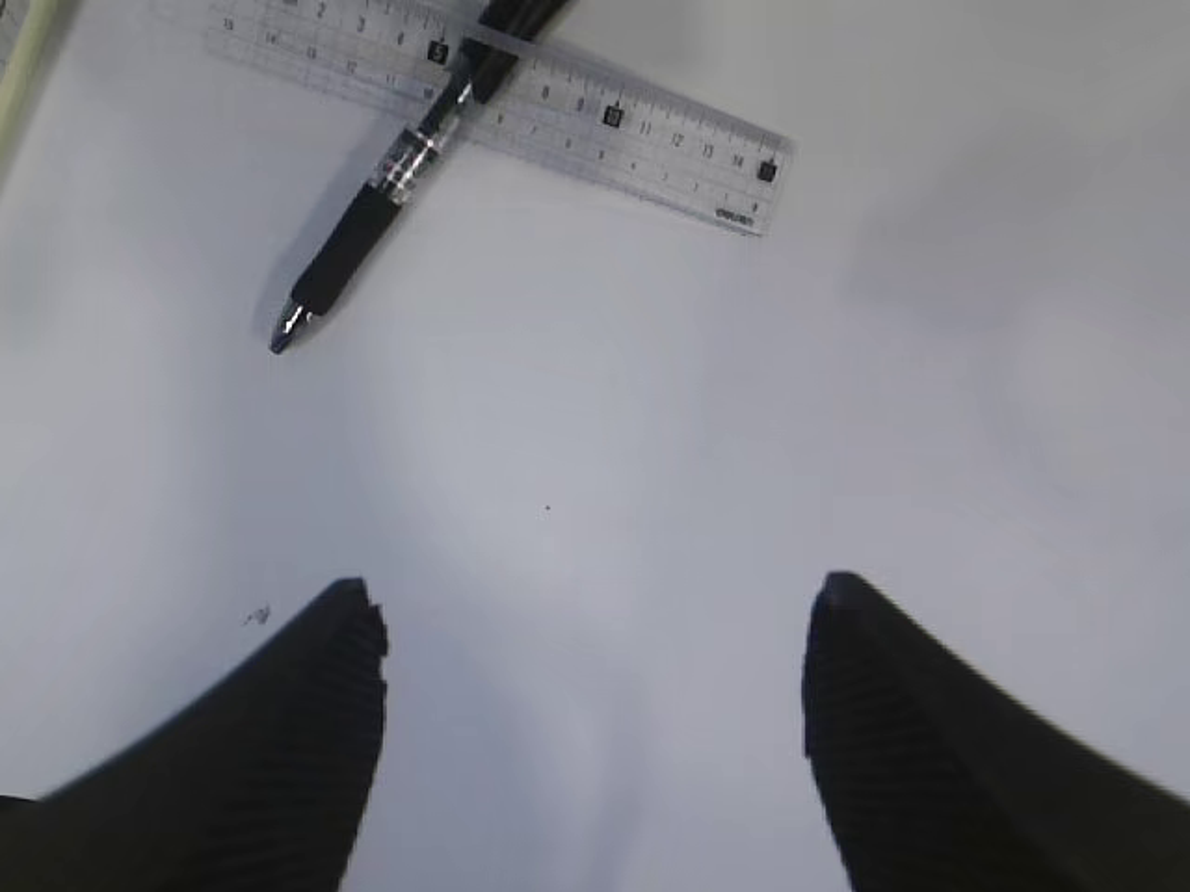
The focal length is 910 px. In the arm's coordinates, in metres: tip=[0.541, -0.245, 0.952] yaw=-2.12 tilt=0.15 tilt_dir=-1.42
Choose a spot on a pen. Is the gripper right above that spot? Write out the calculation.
Pen: pixel (382, 188)
Where the gripper would land: (515, 325)
Error right in the image ≈ -0.035 m
Error up in the image ≈ 0.041 m
Image right, in the arm's axes = (cos(yaw), sin(yaw)) = (cos(-2.12), sin(-2.12)) = (-0.522, -0.853)
Image up, in the arm's axes = (-sin(yaw), cos(yaw)) = (0.853, -0.522)
Move = error right × image right + error up × image up = -0.035 × (-0.522, -0.853) + 0.041 × (0.853, -0.522) = (0.053, 0.008) m
Goal = tip + move = (0.541, -0.245) + (0.053, 0.008) = (0.594, -0.237) m
Distance to move = √(0.053² + 0.008²) = 0.054 m
Lined up (within 0.02 m)? 0.054 ≥ 0.02, so no
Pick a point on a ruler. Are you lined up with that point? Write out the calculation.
Ruler: pixel (556, 112)
Where the gripper would land: (515, 325)
Error right in the image ≈ 0.012 m
Error up in the image ≈ 0.060 m
Image right, in the arm's axes = (cos(yaw), sin(yaw)) = (cos(-2.12), sin(-2.12)) = (-0.522, -0.853)
Image up, in the arm's axes = (-sin(yaw), cos(yaw)) = (0.853, -0.522)
Move = error right × image right + error up × image up = 0.012 × (-0.522, -0.853) + 0.060 × (0.853, -0.522) = (0.045, -0.042) m
Goal = tip + move = (0.541, -0.245) + (0.045, -0.042) = (0.586, -0.287) m
Distance to move = √(0.045² + (-0.042)²) = 0.062 m
Lined up (within 0.02 m)? 0.062 ≥ 0.02, so no
